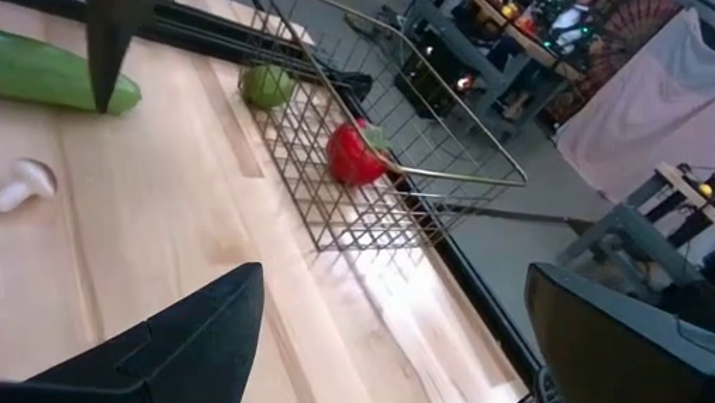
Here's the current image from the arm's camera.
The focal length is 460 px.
Prompt: how far past pixel (348, 135) is pixel (507, 128), depth-wise
Options: 3.24 m | 1.80 m
Response: 3.24 m

Prompt: Which one is closer to the lens, pixel (225, 133) or pixel (670, 133), in this image?
Options: pixel (225, 133) | pixel (670, 133)
Response: pixel (225, 133)

Prompt: Where along the depth axis is pixel (528, 4), counting from the camera?
Options: 0.53 m | 0.99 m | 1.85 m | 3.46 m
Response: 3.46 m

